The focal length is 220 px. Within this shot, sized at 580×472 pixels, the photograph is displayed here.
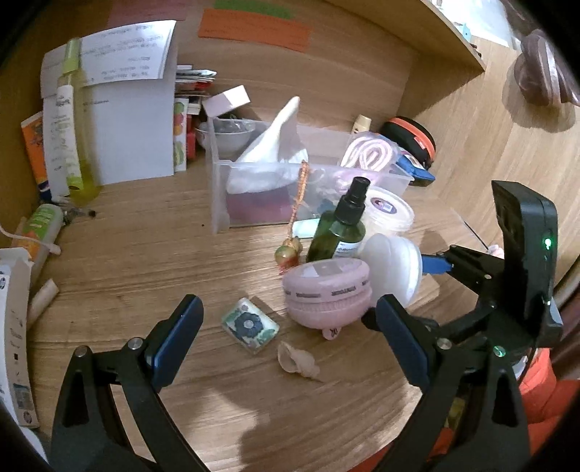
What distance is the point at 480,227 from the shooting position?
359 millimetres

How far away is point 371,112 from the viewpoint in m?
0.486

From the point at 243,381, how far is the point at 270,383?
17mm

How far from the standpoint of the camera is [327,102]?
1.420ft

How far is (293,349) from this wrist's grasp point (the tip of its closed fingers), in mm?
39

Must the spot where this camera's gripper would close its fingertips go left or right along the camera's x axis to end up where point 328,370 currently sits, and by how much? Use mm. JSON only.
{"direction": "right", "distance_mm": 28}

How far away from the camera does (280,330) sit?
0.155 m

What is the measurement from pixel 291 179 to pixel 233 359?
0.526 ft

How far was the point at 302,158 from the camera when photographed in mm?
251

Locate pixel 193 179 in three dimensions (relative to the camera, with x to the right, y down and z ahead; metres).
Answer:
(-0.135, -0.077, 0.285)

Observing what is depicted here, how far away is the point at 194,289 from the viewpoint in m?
0.164

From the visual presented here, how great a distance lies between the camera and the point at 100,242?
0.549 ft

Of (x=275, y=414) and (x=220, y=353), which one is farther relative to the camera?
(x=220, y=353)

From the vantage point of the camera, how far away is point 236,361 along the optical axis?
0.130 metres

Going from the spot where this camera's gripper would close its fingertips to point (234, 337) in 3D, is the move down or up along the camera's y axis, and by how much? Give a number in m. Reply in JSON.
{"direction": "down", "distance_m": 0.036}

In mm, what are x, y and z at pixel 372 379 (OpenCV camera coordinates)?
(62, 108, 133)

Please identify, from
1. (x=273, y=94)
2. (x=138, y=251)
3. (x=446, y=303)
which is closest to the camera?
(x=138, y=251)

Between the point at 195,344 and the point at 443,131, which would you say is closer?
the point at 195,344

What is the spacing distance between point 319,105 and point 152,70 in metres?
0.369

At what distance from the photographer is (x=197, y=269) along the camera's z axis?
180mm

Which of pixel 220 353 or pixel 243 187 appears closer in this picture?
pixel 220 353

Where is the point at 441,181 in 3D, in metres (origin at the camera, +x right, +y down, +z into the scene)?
(0.367, -0.129, 0.438)

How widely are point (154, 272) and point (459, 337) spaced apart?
0.756 feet

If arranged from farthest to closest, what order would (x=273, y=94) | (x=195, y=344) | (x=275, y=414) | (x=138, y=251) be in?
1. (x=273, y=94)
2. (x=138, y=251)
3. (x=195, y=344)
4. (x=275, y=414)

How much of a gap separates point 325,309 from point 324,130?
31.3 centimetres

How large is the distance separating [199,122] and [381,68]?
44.6 cm

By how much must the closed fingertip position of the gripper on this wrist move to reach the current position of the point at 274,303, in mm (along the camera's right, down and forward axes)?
(-12, 20, 41)
